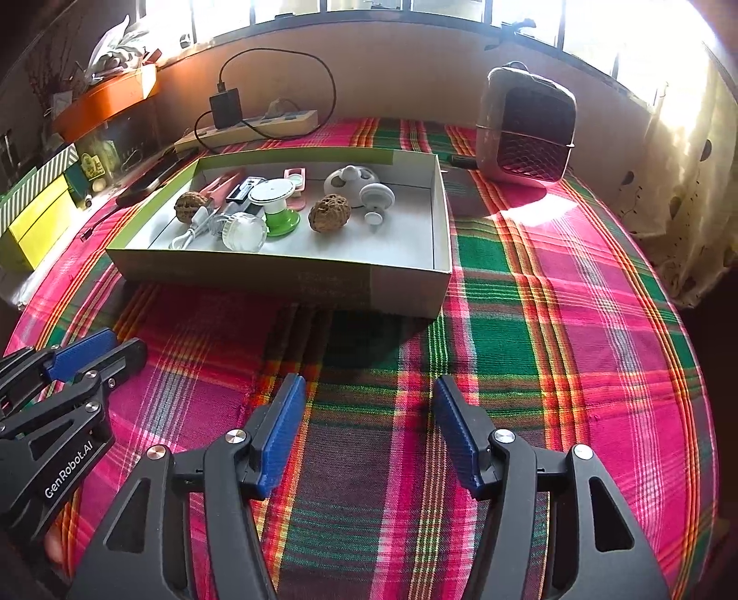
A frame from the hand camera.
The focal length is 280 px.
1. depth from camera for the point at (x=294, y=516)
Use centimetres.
8.9 cm
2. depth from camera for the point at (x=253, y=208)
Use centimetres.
20.2 cm
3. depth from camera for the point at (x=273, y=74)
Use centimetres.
36.6 cm
